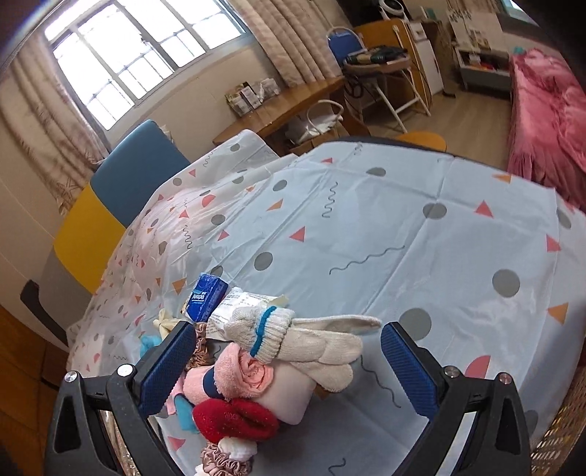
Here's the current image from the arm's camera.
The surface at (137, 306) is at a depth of 19.4 in.
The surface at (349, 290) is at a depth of 8.9 in.
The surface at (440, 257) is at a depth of 7.5 in.
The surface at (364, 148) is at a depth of 14.1 in.
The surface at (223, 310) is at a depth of 10.1 in.
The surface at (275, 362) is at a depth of 7.5 in.
